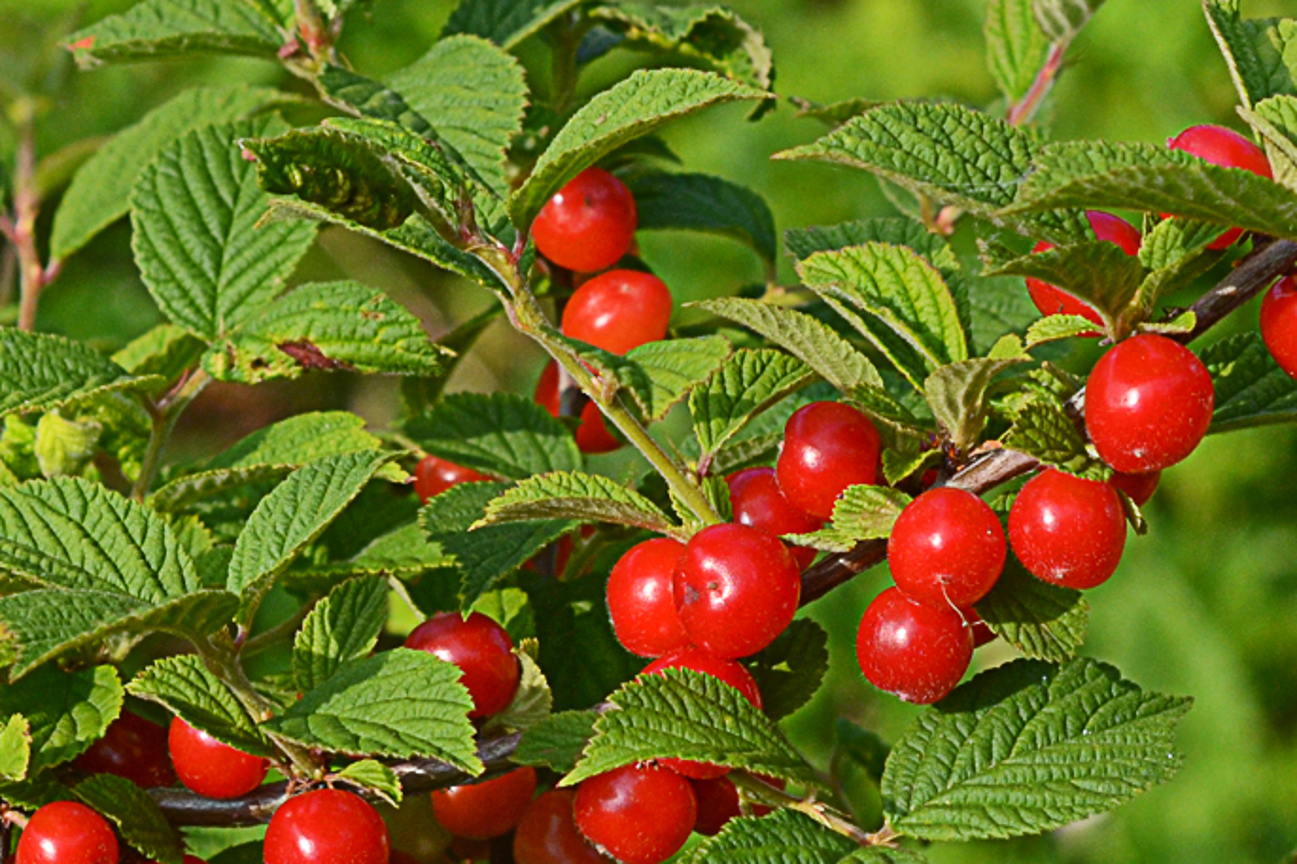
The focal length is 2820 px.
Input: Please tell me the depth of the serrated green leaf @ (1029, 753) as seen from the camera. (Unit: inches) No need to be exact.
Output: Its depth is about 11 inches.
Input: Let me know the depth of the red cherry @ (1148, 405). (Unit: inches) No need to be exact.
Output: Estimated at 10 inches.
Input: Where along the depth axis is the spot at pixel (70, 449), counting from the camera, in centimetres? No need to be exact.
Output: Depth: 30 centimetres.
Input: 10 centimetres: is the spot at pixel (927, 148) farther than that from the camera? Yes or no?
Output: yes
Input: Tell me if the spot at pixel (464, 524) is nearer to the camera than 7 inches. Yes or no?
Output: no
